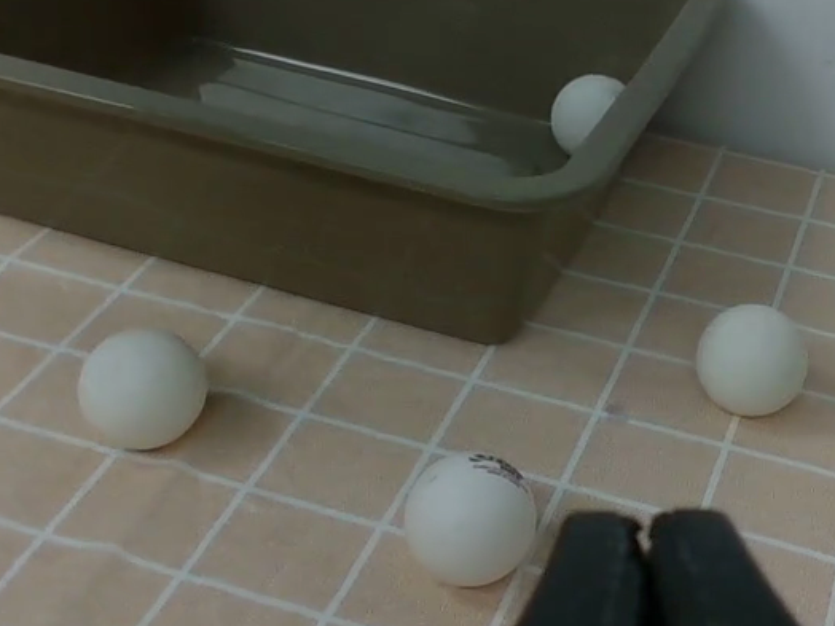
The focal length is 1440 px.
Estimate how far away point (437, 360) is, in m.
0.54
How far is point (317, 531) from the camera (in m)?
0.46
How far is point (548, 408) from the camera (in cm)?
52.0
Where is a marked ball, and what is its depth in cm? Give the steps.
Location: (470, 518)
Edges: (402, 520), (539, 520)
Apparent size = 539 - 402 = 137 px
Actual size ≈ 4.1 cm
Depth = focal length · actual size / apparent size = 1440 · 4.1 / 137 = 43.1 cm
